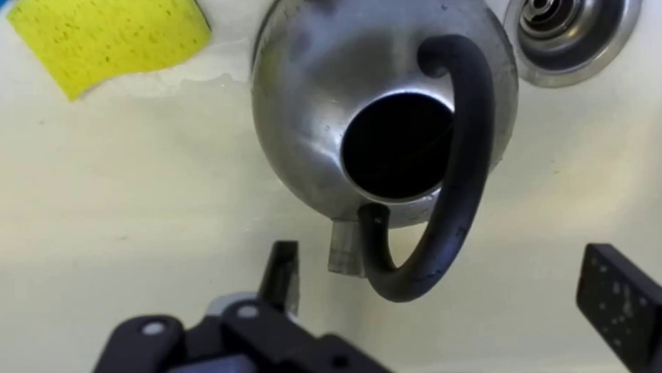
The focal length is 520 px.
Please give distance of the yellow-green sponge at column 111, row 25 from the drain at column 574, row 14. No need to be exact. They're about 360 millimetres apart.
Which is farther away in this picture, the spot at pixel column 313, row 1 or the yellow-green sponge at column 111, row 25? I'd go with the yellow-green sponge at column 111, row 25.
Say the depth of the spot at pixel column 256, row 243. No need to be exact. Estimated at 499 millimetres.
